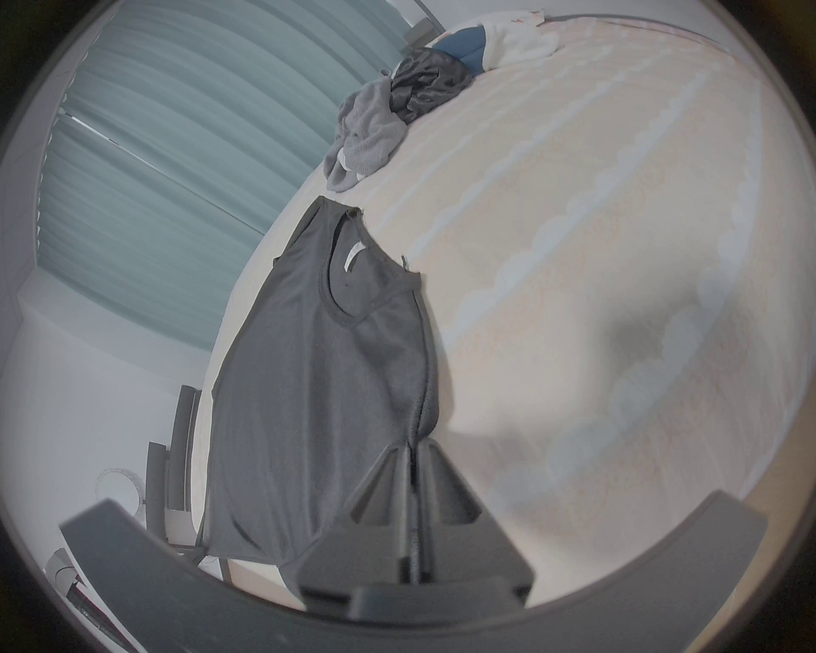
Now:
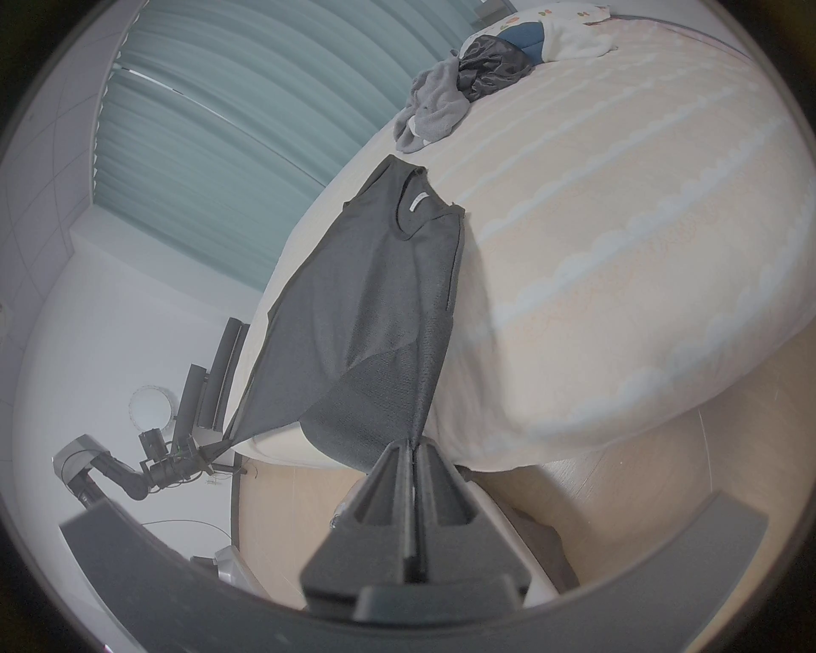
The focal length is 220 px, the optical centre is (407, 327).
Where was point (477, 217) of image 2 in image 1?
[446, 284]
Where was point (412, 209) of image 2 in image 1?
[347, 268]
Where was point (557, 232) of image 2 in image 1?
[598, 315]
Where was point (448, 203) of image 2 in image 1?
[395, 259]
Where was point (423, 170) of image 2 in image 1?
[357, 211]
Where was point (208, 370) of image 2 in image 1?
[168, 446]
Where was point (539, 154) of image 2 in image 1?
[519, 173]
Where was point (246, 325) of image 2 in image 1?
[198, 393]
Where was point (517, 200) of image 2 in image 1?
[508, 251]
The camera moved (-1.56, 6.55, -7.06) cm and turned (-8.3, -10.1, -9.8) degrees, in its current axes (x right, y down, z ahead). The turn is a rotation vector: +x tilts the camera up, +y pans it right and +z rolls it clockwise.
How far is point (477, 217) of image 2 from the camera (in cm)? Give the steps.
Match in image 1: (446, 284)
Lens distortion: too large to triangulate
Depth by eye ≈ 18.8 cm
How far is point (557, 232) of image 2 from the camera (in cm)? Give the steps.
Match in image 1: (598, 315)
Lens distortion: too large to triangulate
Depth by eye ≈ 12.7 cm
